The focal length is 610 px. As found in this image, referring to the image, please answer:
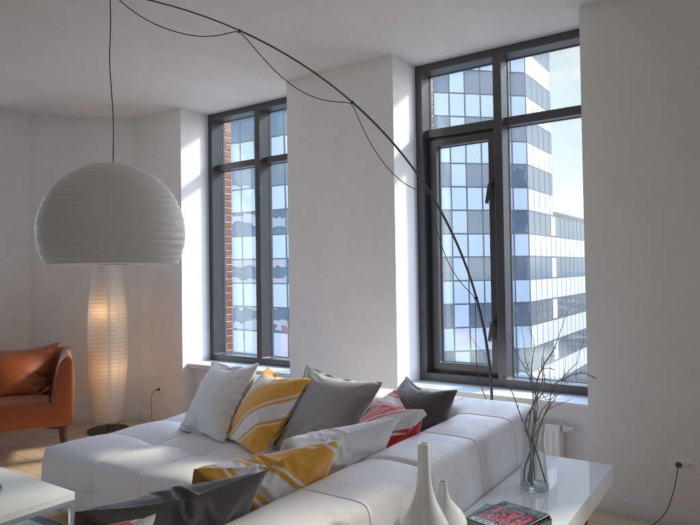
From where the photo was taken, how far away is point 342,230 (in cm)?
462

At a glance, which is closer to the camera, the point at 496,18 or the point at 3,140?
the point at 496,18

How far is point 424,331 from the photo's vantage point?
181 inches

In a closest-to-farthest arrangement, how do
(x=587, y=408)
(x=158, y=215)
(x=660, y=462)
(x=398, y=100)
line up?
(x=158, y=215) < (x=660, y=462) < (x=587, y=408) < (x=398, y=100)

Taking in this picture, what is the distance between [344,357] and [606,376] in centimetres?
187

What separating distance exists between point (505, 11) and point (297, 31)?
132 centimetres

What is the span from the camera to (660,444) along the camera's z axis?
133 inches

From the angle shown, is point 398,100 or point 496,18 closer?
point 496,18

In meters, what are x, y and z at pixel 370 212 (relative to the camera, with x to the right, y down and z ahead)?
(0.15, -0.37, 4.47)

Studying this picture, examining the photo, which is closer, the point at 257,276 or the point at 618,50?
the point at 618,50

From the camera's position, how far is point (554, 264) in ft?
13.7

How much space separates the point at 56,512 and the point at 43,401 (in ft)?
4.28

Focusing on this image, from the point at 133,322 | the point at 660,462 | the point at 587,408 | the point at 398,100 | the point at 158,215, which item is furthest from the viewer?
the point at 133,322

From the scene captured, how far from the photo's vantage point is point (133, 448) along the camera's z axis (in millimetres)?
3472

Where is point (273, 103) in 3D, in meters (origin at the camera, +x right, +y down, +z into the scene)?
(-0.69, -1.44, 5.48)

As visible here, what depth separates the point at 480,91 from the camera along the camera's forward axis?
4.49 m

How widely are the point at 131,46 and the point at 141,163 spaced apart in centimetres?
198

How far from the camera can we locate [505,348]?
423 centimetres

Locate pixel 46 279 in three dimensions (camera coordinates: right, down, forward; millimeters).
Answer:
(-2931, 169, 5861)

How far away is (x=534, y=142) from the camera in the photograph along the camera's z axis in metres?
4.25

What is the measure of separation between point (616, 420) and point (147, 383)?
14.0 ft

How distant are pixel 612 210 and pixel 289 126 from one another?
2.58 m

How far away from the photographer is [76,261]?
7.66 feet
